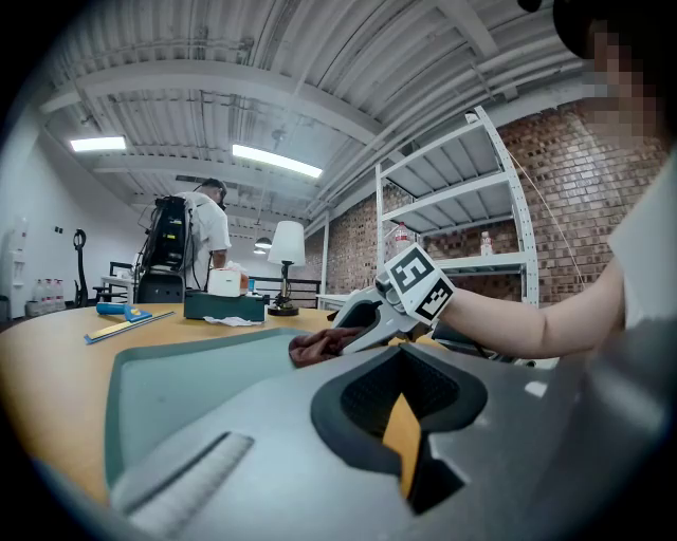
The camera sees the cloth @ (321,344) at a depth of 0.22 m.
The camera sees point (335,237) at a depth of 3.41 m.
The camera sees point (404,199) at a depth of 1.89 m.
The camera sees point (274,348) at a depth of 0.27 m.
